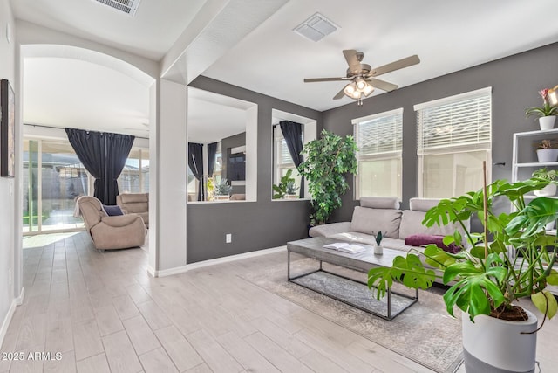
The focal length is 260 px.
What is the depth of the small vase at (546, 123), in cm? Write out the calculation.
Opposite edges: (538, 120), (555, 120)
Real span ≈ 17.8 cm
Apparent span = 555 - 538 = 17 px
Depth = focal length * real span / apparent span = 260 * 17.8 / 17 = 272.2 cm
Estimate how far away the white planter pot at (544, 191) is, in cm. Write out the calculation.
Opposite edges: (534, 190), (557, 189)
Real span ≈ 24.0 cm
Apparent span = sqrt((557 - 534)^2 + (190 - 189)^2) = 23 px
Depth = focal length * real span / apparent span = 260 * 24.0 / 23 = 271.3 cm
